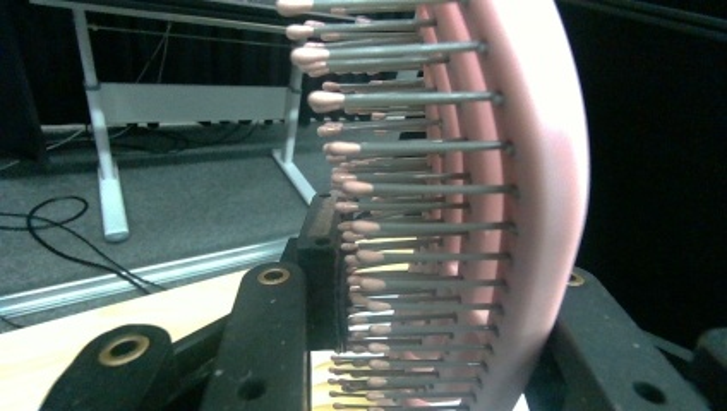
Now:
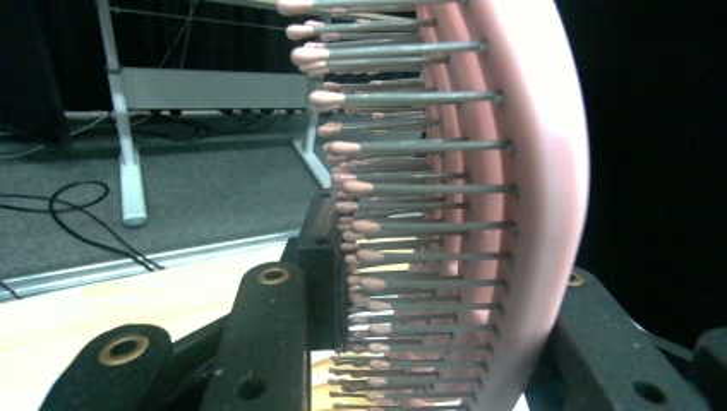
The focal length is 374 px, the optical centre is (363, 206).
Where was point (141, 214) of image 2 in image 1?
[123, 229]
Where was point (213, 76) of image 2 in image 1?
[192, 90]
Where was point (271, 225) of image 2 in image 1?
[254, 235]
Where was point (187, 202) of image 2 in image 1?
[169, 216]
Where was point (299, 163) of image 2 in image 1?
[279, 173]
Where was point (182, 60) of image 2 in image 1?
[159, 76]
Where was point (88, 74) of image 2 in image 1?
[63, 89]
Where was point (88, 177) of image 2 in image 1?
[65, 192]
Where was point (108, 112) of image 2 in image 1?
[85, 126]
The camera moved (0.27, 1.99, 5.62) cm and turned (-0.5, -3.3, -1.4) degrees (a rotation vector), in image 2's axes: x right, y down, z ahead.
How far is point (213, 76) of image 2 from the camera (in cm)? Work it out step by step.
In image 1: (192, 90)
Lens distortion: small
With the camera's turn undone = (192, 90) rotated by (0.5, 3.3, 1.4) degrees = (220, 85)
Shift in y = 85 - 76 = 9 px, too small to triangulate
Depth by eye ~ 144.2 cm
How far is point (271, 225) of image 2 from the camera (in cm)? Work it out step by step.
In image 1: (254, 235)
Lens distortion: small
With the camera's turn undone = (254, 235) rotated by (0.5, 3.3, 1.4) degrees = (276, 229)
Shift in x = 276 - 271 = 5 px, too small to triangulate
Depth by eye ~ 137.0 cm
